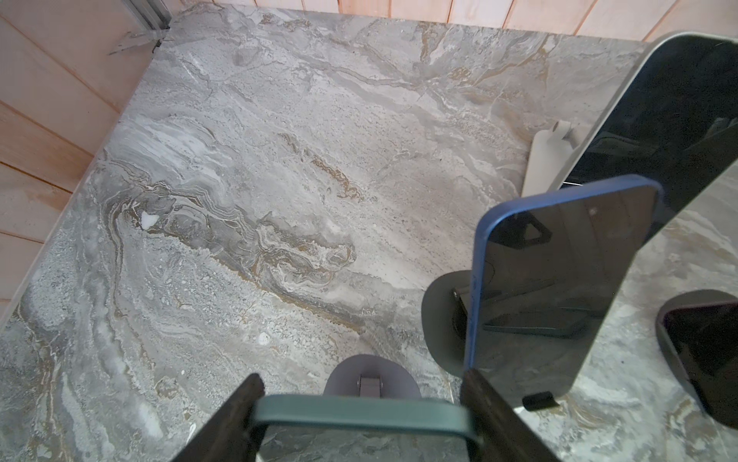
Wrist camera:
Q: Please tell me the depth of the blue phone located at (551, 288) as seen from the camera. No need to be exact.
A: 12 centimetres
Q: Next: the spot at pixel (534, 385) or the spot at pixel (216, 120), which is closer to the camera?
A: the spot at pixel (534, 385)
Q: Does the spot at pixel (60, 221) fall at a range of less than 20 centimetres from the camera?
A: no
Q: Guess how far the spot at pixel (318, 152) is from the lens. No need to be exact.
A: 28 centimetres
